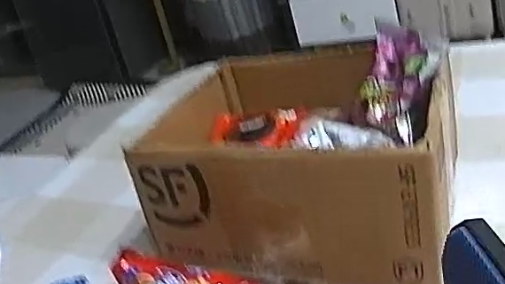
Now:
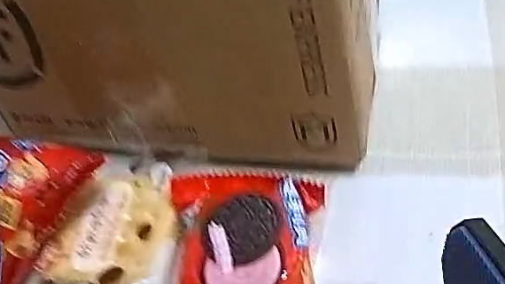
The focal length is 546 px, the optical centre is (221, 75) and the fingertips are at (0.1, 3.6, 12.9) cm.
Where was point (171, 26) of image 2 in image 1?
[316, 195]
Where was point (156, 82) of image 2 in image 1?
[297, 231]
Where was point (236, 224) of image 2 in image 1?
out of view
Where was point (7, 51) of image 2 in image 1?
[178, 199]
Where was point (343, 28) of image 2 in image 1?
[435, 203]
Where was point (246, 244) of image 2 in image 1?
out of view
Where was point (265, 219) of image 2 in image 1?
out of view
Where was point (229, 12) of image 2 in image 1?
[359, 189]
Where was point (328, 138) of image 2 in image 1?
[417, 276]
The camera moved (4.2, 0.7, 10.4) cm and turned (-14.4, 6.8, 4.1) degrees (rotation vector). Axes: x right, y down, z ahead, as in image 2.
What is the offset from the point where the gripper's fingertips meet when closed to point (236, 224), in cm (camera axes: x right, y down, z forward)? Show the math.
Same point in image 1: out of view, so can't triangulate
Depth by eye: about 21.2 cm
Right of the camera = (x - centre x) * depth / focal length = (236 - 221) * 21.2 / 546 = 0.6 cm
Down from the camera = (y - centre y) * depth / focal length = (224 - 75) * 21.2 / 546 = 5.8 cm
Offset = (right, down, depth) - fingertips = (0.6, 5.8, 21.2) - (0.1, 3.6, 12.9) = (0.5, 2.2, 8.3) cm
Between the fingers? no
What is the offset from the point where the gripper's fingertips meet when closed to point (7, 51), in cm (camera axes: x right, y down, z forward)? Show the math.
Same point in image 1: (178, 199)
Lens distortion: too large to triangulate
Depth by eye: about 27.4 cm
Right of the camera: about -11.4 cm
Down from the camera: about -1.2 cm
Offset = (right, down, depth) - fingertips = (-11.4, -1.2, 27.4) - (0.1, 3.6, 12.9) = (-11.5, -4.8, 14.5) cm
Between the fingers? no
